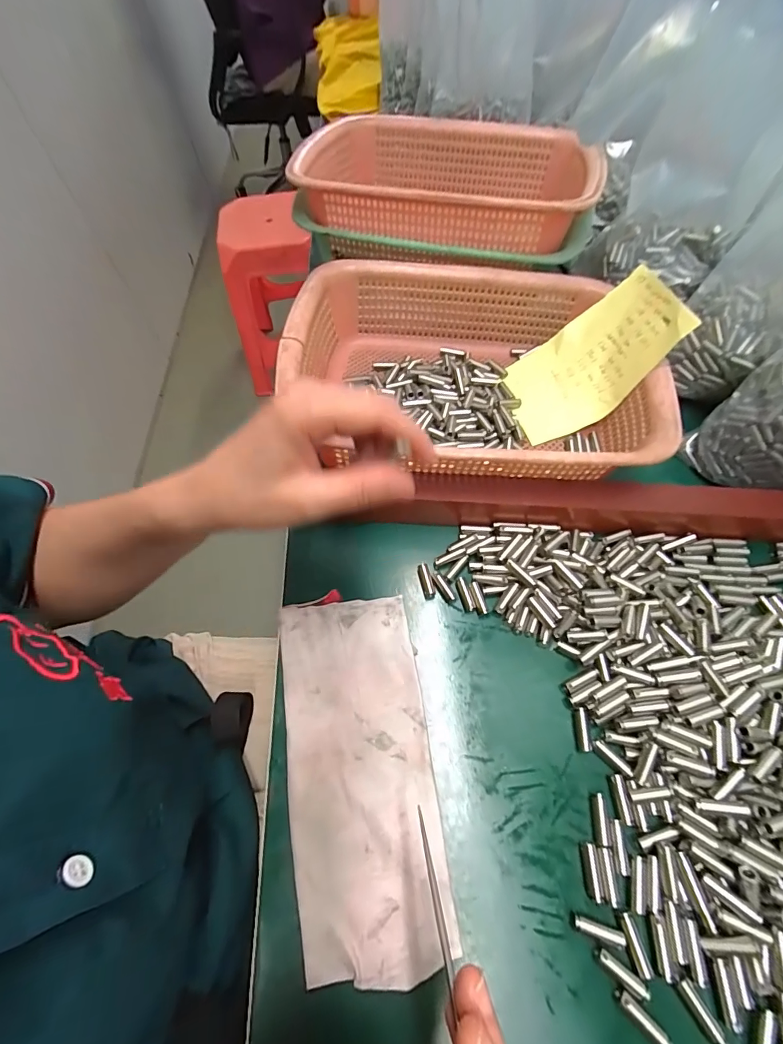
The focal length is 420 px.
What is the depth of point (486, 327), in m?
0.33
